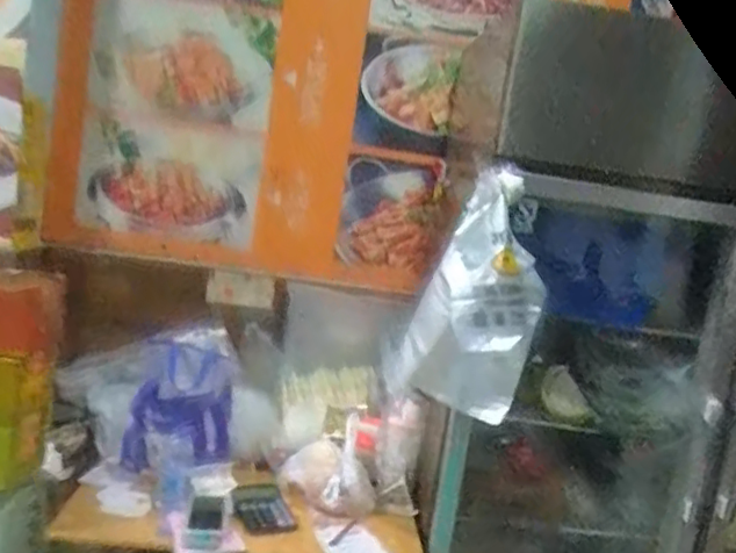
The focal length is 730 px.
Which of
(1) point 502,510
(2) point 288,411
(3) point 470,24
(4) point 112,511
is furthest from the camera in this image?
(3) point 470,24

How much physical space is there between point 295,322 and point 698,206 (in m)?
1.07

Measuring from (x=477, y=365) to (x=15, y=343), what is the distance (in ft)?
2.86

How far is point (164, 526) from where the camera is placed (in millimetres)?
1432

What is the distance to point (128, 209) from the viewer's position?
2.07 m

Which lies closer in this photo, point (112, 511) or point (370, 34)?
point (112, 511)

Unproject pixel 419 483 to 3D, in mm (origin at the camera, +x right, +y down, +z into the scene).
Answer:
(118, 473, 1665)

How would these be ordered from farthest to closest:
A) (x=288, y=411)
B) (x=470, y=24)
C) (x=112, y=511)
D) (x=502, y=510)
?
(x=470, y=24)
(x=288, y=411)
(x=502, y=510)
(x=112, y=511)

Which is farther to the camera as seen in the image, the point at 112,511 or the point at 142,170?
the point at 142,170

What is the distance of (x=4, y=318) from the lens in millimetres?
1303

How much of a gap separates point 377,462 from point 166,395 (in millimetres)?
500

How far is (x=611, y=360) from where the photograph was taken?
161.6 centimetres

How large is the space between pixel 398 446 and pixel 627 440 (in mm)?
506

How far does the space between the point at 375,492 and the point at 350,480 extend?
100mm

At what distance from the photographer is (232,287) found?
6.800 ft

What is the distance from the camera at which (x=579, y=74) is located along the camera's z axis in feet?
5.40

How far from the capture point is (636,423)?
1.58 m

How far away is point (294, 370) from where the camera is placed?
1.98 metres

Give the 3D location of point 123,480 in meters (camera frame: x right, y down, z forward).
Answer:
(-0.548, 0.457, 1.636)

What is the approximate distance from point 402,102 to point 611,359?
90.3cm

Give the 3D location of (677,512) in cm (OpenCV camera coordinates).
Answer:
(66.7, 50.9, 157.2)

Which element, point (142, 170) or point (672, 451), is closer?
point (672, 451)

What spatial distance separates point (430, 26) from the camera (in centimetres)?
205.0
